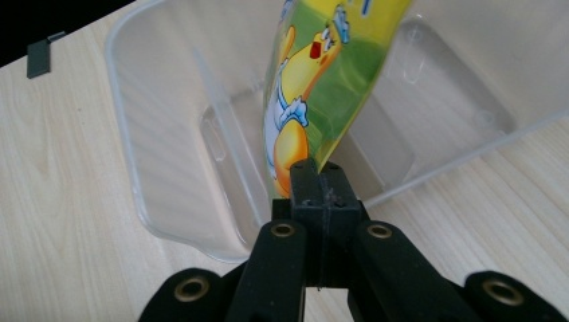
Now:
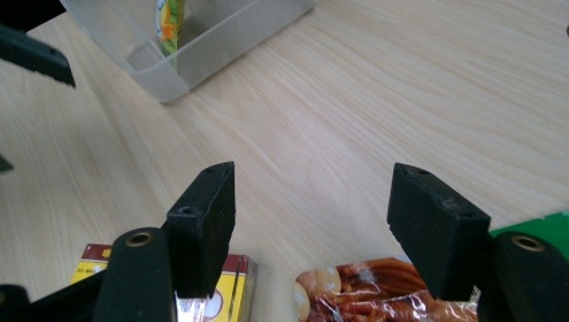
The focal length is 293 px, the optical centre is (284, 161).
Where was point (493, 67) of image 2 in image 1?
out of view
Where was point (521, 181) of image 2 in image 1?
out of view
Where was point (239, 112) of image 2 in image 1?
out of view
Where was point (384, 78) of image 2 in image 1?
out of view
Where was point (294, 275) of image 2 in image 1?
out of view
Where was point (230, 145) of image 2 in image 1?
out of view
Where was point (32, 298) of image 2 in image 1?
out of view
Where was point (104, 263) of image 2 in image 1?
out of view
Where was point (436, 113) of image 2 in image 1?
out of view
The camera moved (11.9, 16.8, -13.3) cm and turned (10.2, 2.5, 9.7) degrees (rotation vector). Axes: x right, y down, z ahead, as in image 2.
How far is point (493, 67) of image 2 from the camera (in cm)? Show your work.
Same point in image 1: out of view, so can't triangulate
Depth by eye ≈ 25.3 cm
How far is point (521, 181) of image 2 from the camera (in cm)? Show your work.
Same point in image 1: out of view, so can't triangulate
Depth by eye ≈ 19.8 cm
